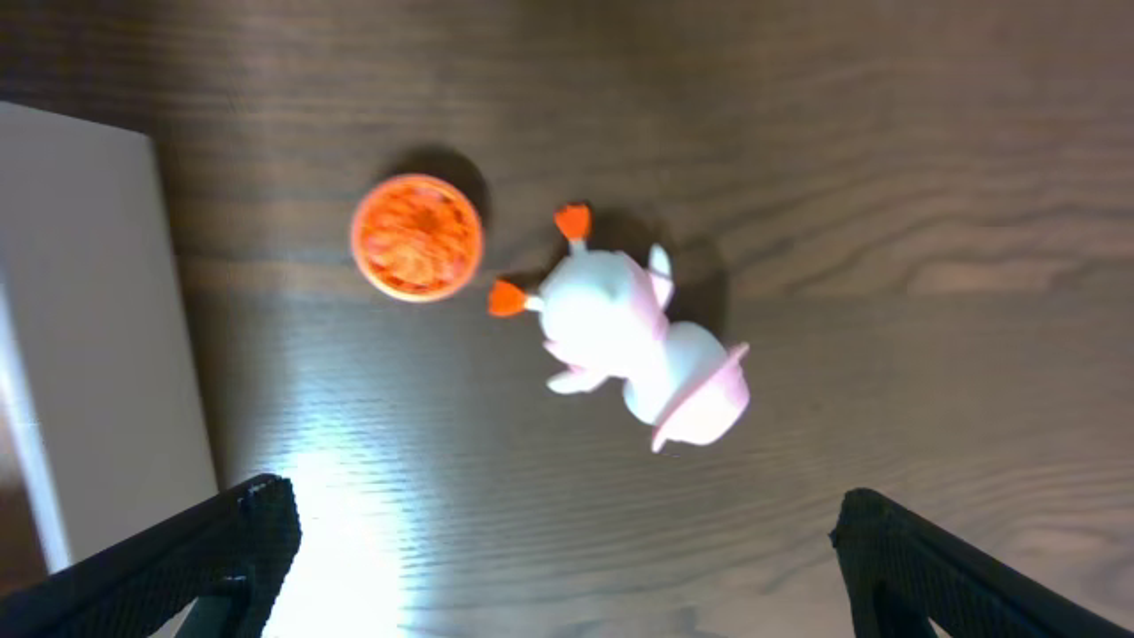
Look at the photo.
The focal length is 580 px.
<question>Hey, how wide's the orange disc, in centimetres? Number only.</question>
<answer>5.2</answer>
